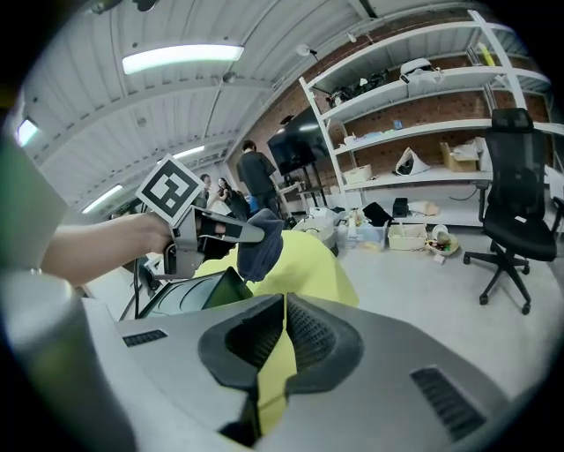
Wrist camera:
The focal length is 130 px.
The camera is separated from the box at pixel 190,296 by 0.22m.
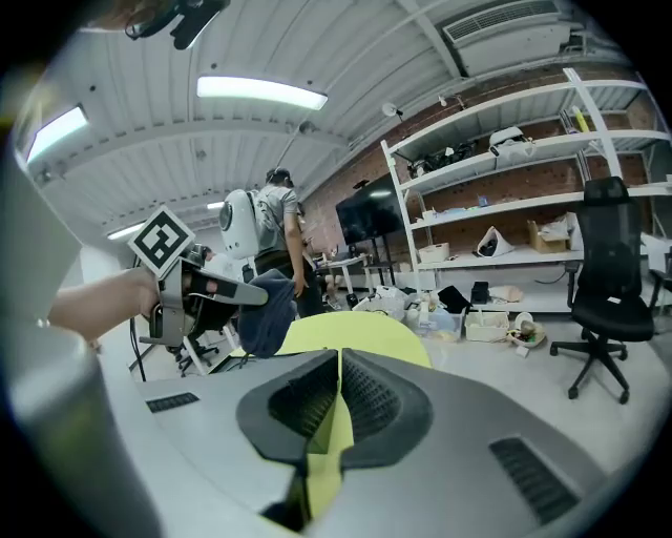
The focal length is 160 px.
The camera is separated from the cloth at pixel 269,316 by 0.23m.
